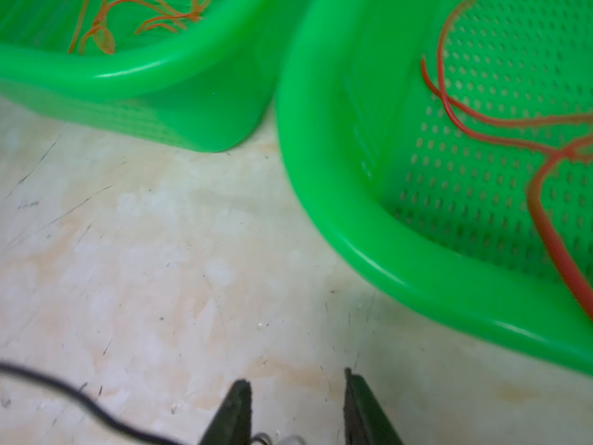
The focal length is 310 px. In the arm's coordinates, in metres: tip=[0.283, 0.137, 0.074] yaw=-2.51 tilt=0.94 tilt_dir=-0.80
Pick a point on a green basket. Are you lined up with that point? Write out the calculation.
Green basket: at (413, 196)
Where the gripper would land, going straight down: (320, 401)
Error right in the picture ≈ 0.057 m
Error up in the picture ≈ 0.098 m
Picture right, in the arm's axes = (cos(yaw), sin(yaw)) = (cos(-2.51), sin(-2.51)) = (-0.807, -0.590)
Picture up, in the arm's axes = (-sin(yaw), cos(yaw)) = (0.590, -0.807)
Move = error right × picture right + error up × picture up = 0.057 × (-0.807, -0.590) + 0.098 × (0.590, -0.807) = (0.012, -0.113) m
New position = tip + move = (0.283, 0.137) + (0.012, -0.113) = (0.295, 0.024) m
Length of the move = √(0.012² + (-0.113)²) = 0.114 m
Lined up (within 0.02 m)? 0.114 ≥ 0.02, so no
